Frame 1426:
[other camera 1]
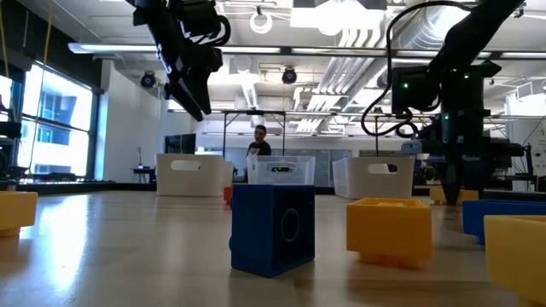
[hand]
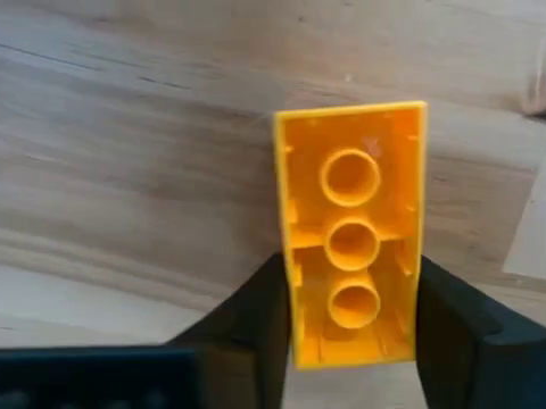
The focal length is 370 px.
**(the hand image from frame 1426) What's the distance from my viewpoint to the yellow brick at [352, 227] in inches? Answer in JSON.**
{"answer_in": 3.5}

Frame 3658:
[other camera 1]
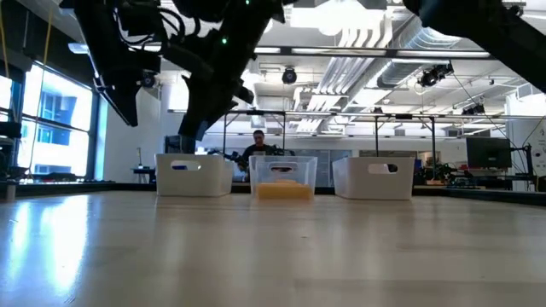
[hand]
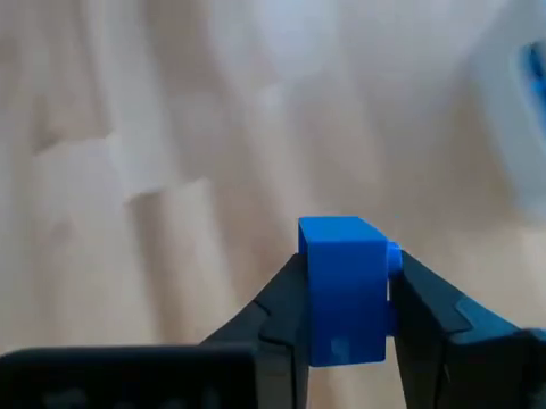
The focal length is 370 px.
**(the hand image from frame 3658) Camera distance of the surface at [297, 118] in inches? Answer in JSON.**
{"answer_in": 8.9}

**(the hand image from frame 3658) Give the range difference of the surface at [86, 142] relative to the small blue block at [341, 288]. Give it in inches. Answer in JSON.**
{"answer_in": 5.5}

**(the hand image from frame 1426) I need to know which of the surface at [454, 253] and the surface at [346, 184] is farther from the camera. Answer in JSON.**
{"answer": "surface at [454, 253]"}

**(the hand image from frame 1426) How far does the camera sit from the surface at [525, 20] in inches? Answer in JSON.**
{"answer_in": 3.7}

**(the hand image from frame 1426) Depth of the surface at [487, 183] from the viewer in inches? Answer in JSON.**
{"answer_in": 4.2}

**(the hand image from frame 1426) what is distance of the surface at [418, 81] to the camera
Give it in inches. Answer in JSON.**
{"answer_in": 3.9}

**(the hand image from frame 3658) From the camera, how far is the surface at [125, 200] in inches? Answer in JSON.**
{"answer_in": 8.6}

